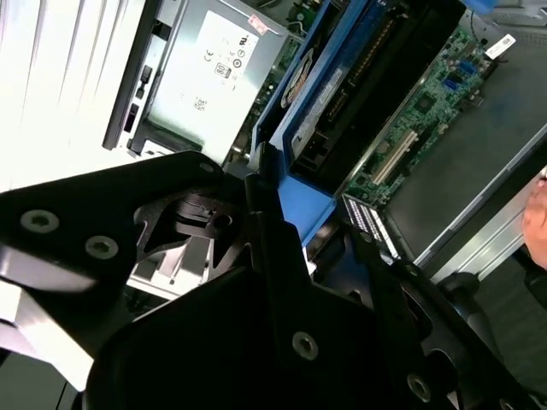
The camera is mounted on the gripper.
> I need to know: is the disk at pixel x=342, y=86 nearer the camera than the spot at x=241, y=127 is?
Yes.
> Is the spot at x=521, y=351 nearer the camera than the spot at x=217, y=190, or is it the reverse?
spot at x=217, y=190
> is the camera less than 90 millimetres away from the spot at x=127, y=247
Yes.
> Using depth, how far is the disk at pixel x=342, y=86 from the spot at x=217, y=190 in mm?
64
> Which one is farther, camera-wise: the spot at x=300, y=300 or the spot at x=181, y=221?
spot at x=181, y=221
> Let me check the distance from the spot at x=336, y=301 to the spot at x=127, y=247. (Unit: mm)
50
